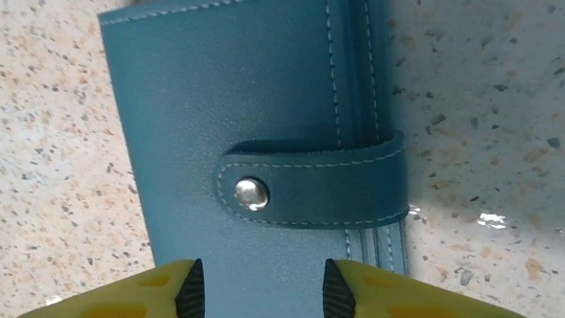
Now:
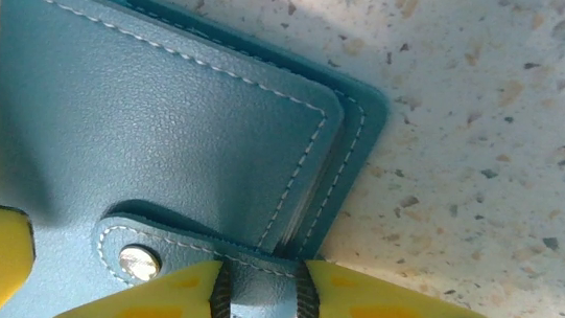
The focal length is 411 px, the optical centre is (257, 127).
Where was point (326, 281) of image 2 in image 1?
on the gripper
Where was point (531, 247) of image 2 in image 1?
[538, 148]
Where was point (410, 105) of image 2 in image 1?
[437, 36]
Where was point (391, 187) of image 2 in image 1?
[422, 108]
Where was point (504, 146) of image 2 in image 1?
[512, 63]
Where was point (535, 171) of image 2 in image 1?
[536, 81]
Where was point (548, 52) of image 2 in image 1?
out of view
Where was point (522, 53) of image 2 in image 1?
out of view
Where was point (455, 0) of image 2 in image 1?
out of view
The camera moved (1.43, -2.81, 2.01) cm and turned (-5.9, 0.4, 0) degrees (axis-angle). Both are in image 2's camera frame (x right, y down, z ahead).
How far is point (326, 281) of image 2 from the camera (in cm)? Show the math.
Match in image 1: it moves with the camera, so can't triangulate
Depth by eye ≈ 7.7 cm
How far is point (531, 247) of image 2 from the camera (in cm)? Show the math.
Match in image 1: (538, 148)
Lens distortion: small
Without the rotation = (538, 148) rotated by (5.9, -0.4, 0) degrees = (534, 106)
Shift in y = 106 - 247 = -141 px
Pixels from centre = 106 - 127 = -21 px
Depth = (focal length * move down - pixels from centre * move ahead) / shift = (411 * (-2.81) - (-21) * 2.01) / (-141) = (-1154.91 - (-42.21)) / (-141) = -1112.7 / (-141) = 7.9 cm
